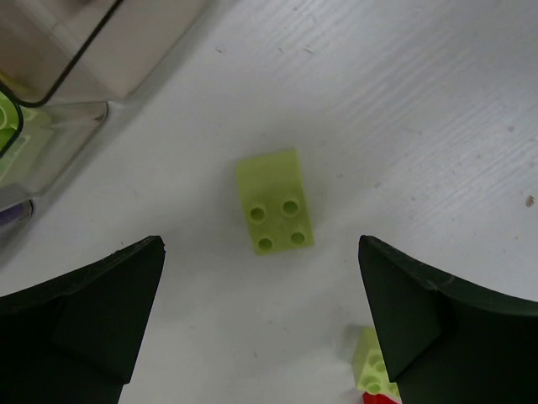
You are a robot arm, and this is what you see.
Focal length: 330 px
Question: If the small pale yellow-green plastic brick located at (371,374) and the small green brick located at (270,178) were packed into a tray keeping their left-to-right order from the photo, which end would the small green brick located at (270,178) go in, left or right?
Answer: left

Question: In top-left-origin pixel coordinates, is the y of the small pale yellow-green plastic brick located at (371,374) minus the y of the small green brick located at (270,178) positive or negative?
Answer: positive

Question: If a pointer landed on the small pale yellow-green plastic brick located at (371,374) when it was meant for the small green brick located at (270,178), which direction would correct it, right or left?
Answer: left

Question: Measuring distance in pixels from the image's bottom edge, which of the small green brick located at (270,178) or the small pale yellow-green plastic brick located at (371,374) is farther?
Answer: the small green brick

